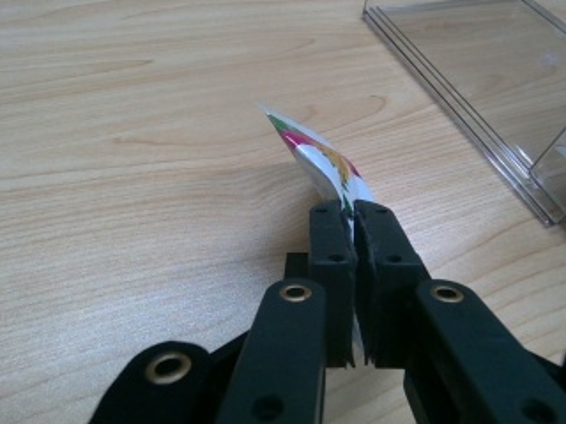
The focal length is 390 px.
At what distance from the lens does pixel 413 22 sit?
0.26 m

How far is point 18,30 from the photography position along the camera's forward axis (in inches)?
8.71

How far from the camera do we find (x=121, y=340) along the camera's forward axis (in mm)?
129

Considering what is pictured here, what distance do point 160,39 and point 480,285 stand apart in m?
0.21

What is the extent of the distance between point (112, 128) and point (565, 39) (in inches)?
12.22

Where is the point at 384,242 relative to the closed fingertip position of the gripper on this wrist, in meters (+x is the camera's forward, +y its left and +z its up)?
(-0.027, -0.006, 0.001)

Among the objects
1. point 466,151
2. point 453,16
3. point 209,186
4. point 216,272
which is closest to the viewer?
point 216,272

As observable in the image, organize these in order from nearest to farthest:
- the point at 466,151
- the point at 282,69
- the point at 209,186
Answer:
the point at 209,186, the point at 466,151, the point at 282,69

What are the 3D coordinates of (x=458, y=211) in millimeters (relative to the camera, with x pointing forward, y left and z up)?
(169, -80, 0)

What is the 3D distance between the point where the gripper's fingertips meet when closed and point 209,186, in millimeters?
76

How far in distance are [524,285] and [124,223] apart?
0.16 metres

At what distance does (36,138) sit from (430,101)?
19.9cm

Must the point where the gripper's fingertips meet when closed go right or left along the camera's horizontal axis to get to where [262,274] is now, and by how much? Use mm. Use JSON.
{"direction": "left", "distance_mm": 25}

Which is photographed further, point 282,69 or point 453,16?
point 453,16

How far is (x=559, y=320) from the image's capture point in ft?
0.46

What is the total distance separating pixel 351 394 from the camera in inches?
4.82

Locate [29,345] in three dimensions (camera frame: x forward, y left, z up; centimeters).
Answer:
(12.7, 8.0, -4.2)

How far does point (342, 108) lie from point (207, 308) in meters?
0.13

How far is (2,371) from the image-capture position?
12.2cm

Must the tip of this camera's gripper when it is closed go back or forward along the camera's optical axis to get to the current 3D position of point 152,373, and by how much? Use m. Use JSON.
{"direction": "back", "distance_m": 0.056}

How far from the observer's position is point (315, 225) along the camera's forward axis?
9.6 cm

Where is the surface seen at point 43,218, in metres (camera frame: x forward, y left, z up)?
(0.154, 0.092, -0.002)

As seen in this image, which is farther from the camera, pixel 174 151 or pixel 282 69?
pixel 282 69

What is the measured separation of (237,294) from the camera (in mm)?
141

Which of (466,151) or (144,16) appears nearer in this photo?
(466,151)

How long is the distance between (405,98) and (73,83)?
0.17m

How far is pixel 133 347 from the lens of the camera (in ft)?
0.42
